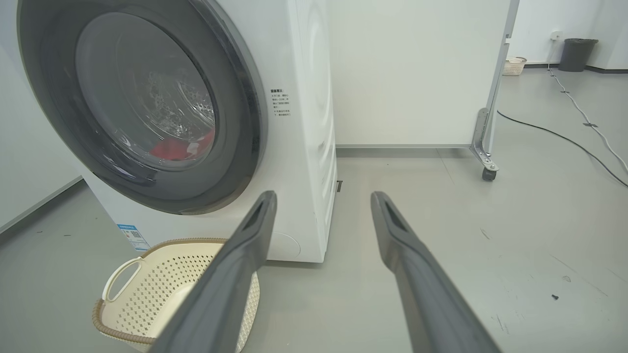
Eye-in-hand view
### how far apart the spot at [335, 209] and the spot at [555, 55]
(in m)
3.031 metres.

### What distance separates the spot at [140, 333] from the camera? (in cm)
50.3 centimetres.

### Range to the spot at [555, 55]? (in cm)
221.1 centimetres.

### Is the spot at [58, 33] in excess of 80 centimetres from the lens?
No.

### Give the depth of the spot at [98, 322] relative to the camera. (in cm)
40.3 centimetres.

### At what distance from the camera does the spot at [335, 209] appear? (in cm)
85.5 centimetres.

